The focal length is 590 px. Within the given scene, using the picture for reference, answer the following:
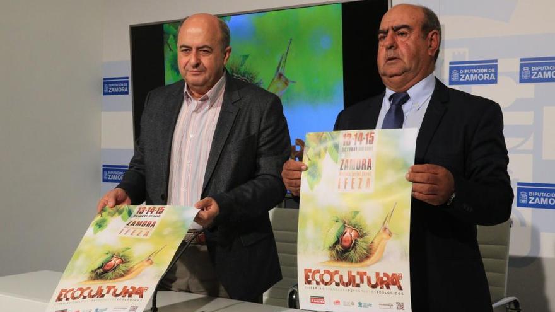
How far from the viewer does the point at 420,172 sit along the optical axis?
5.07 ft

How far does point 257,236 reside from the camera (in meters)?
2.11

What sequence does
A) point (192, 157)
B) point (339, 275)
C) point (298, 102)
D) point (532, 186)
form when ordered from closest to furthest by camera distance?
point (339, 275), point (192, 157), point (532, 186), point (298, 102)

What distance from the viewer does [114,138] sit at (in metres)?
5.14

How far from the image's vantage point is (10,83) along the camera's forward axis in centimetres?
426

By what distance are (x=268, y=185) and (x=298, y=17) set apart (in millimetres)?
2331

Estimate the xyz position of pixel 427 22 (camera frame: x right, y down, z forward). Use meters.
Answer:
(0.48, -0.43, 1.90)

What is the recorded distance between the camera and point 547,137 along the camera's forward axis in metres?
3.52

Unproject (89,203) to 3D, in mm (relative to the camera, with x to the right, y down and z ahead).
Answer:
(-1623, 413, 5105)

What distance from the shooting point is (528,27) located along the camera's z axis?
3.55 metres

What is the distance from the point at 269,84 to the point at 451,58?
50.1 inches

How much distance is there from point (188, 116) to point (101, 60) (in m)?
3.23

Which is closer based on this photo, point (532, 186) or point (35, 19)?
point (532, 186)

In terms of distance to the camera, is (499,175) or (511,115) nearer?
(499,175)

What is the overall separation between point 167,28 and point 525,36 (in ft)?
8.49

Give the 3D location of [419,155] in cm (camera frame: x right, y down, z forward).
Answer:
(43, 0, 179)

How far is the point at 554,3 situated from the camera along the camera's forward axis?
11.4 feet

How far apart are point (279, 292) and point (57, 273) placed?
147cm

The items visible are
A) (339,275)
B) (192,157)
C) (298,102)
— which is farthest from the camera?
(298,102)

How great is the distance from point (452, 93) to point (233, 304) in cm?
96

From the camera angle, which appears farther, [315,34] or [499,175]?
[315,34]

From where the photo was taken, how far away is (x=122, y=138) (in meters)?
5.11

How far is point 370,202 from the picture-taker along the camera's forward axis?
1.56 metres
